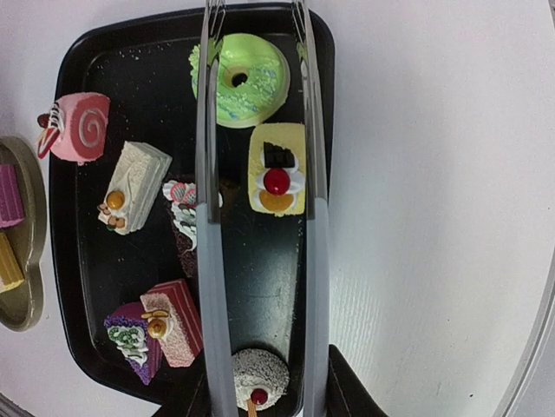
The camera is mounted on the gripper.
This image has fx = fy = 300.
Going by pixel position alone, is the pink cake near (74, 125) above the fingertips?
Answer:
yes
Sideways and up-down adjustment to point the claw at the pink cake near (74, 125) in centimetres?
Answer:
left 15.0 cm; up 6.1 cm
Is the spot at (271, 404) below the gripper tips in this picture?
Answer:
yes
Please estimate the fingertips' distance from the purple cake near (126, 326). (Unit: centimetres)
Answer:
17.2 cm
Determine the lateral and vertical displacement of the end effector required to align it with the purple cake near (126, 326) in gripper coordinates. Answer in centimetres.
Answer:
left 11.7 cm; down 9.1 cm
